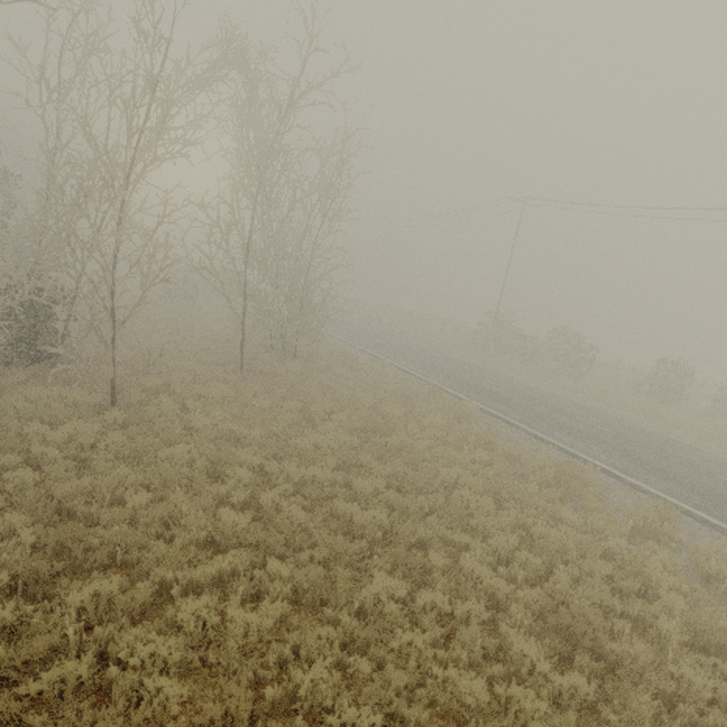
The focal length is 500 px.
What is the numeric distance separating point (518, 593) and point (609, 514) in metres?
5.10

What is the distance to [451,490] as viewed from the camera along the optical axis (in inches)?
470

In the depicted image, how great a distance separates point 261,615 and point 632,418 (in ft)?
73.1

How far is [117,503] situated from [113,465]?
1.22 metres

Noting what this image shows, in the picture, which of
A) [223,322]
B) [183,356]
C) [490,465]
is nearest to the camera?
[490,465]

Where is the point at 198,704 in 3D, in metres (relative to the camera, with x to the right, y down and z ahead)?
(-1.81, 3.77, 5.35)

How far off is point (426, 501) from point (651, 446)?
37.7 ft

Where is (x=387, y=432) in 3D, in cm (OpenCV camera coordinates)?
(73, 211, 1467)

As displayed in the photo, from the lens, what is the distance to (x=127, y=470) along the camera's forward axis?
987cm

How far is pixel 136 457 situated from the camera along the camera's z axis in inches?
426

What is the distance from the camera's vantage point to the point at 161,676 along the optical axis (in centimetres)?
548

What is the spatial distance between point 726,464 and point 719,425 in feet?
28.5

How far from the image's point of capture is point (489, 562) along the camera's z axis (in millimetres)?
8648

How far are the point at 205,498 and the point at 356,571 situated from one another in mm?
3229

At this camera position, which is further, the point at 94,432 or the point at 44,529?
the point at 94,432

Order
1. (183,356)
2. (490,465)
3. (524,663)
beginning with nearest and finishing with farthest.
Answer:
(524,663) → (490,465) → (183,356)

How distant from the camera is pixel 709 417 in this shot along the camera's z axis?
2536 cm

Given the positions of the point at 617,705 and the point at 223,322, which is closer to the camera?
the point at 617,705

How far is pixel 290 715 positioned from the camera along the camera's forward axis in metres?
5.33

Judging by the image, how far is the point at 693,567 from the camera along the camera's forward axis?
9.72 meters

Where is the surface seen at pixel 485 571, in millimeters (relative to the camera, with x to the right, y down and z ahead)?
(2003, 3417, 7890)

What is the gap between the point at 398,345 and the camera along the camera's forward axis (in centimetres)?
3372

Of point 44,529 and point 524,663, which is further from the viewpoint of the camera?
point 44,529
